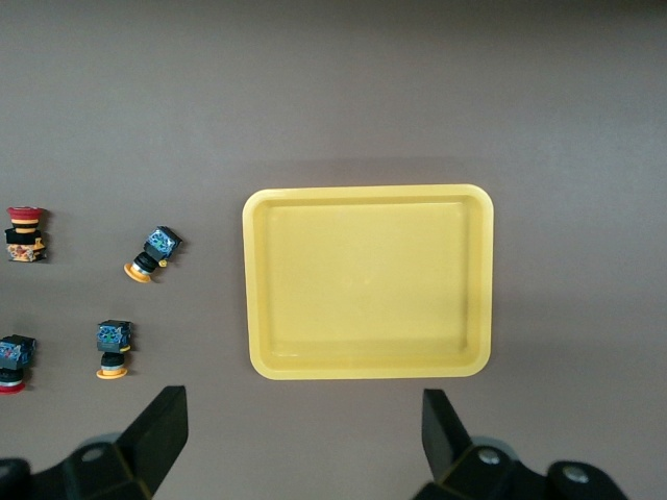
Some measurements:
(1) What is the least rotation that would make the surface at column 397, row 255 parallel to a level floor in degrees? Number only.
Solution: 0
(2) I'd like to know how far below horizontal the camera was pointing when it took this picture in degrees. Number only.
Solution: 83
